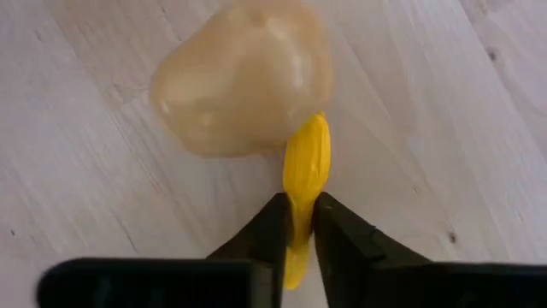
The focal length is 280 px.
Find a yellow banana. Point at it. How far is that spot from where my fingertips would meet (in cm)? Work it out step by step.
Where the fingertips would meet: at (301, 205), depth: about 11.0 cm
Yellow banana: at (305, 167), depth: about 9.3 cm
Forward = object depth - fingertip depth = 9.3 - 11.0 = -1.7 cm
Right of the fingertips: about 0.0 cm
Down from the fingertips: about -1.6 cm
Straight-line distance = sqrt(forward^2 + right^2 + down^2) = sqrt((-1.7)^2 + 0.0^2 + (-1.6)^2) = 2.3 cm
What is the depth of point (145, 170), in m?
0.102
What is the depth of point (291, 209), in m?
0.094
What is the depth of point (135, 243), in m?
0.103
